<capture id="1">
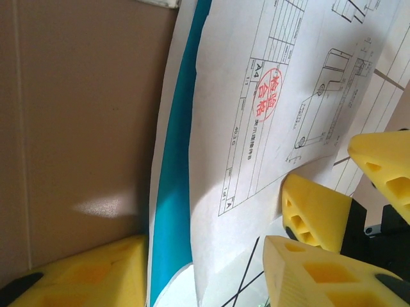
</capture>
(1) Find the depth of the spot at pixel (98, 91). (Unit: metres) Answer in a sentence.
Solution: The z-distance from the camera to the spot at pixel (98, 91) is 0.062 meters.
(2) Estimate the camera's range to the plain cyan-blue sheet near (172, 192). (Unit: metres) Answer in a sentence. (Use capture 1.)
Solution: The range from the camera to the plain cyan-blue sheet near (172, 192) is 0.093 meters.
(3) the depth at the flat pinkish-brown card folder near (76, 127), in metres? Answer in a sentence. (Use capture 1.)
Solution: Seen from the camera, the flat pinkish-brown card folder near (76, 127) lies at a depth of 0.062 meters.
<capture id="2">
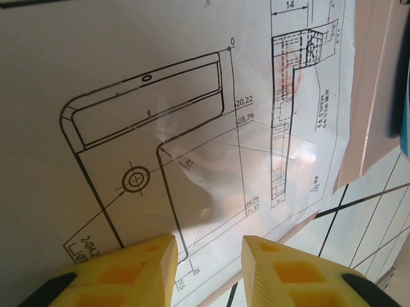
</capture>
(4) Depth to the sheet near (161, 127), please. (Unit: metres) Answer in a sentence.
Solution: As far as I can tell, the sheet near (161, 127) is 0.072 meters from the camera.
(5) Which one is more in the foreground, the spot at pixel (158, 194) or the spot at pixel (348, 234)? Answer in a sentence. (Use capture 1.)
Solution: When the spot at pixel (158, 194) and the spot at pixel (348, 234) are compared by distance to the camera, the closer is the spot at pixel (158, 194).
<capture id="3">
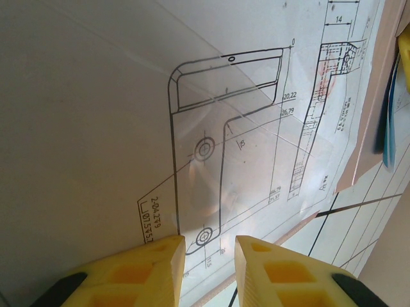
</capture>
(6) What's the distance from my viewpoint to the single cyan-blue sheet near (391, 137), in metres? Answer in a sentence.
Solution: From the lens, the single cyan-blue sheet near (391, 137) is about 0.218 meters away.
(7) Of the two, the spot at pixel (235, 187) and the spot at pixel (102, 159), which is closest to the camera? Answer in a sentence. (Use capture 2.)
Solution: Of the two, the spot at pixel (235, 187) and the spot at pixel (102, 159), the one nearest the camera is the spot at pixel (102, 159).
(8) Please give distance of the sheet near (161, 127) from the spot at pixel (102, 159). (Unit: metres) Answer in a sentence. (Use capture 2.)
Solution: Taking depth into account, the sheet near (161, 127) and the spot at pixel (102, 159) are 0.018 meters apart.
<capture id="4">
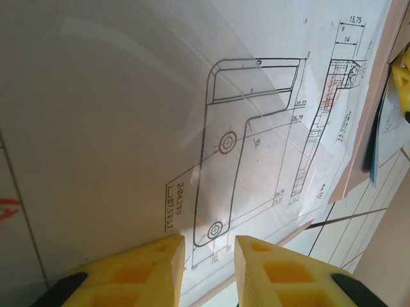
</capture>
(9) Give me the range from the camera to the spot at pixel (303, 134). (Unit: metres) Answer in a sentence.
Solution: From the lens, the spot at pixel (303, 134) is about 0.126 meters away.
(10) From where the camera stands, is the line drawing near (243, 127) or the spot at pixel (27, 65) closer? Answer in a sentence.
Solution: Of the line drawing near (243, 127) and the spot at pixel (27, 65), the lower depth value goes to the spot at pixel (27, 65).
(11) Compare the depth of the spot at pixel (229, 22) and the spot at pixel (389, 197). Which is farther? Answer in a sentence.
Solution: Of the spot at pixel (229, 22) and the spot at pixel (389, 197), the one sitting further away is the spot at pixel (389, 197).
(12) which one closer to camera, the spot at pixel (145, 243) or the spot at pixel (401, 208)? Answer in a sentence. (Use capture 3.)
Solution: In the comparison between the spot at pixel (145, 243) and the spot at pixel (401, 208), the closer to the camera is the spot at pixel (145, 243).
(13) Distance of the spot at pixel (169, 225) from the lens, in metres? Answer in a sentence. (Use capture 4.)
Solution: Seen from the camera, the spot at pixel (169, 225) lies at a depth of 0.087 meters.
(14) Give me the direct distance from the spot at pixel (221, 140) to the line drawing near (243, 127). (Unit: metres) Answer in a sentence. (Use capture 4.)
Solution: distance from the spot at pixel (221, 140) to the line drawing near (243, 127) is roughly 0.010 meters
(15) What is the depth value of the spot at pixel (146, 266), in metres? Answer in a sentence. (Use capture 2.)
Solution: From where the picture was taken, the spot at pixel (146, 266) is about 0.068 meters away.
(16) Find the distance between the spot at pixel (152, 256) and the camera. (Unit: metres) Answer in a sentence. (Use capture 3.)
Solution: The estimated depth of the spot at pixel (152, 256) from the camera is 0.073 meters.
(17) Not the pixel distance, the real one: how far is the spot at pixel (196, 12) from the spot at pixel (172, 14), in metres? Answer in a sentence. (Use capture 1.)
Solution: Going straight from the spot at pixel (196, 12) to the spot at pixel (172, 14) covers 0.008 meters.
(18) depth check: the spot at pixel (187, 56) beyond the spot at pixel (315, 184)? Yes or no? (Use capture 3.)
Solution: No
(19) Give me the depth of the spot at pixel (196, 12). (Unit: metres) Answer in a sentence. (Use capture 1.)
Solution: From the lens, the spot at pixel (196, 12) is about 0.070 meters away.
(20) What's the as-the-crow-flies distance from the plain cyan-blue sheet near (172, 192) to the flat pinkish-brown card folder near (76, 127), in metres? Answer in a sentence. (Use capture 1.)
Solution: A straight line from the plain cyan-blue sheet near (172, 192) to the flat pinkish-brown card folder near (76, 127) would be 0.042 meters long.
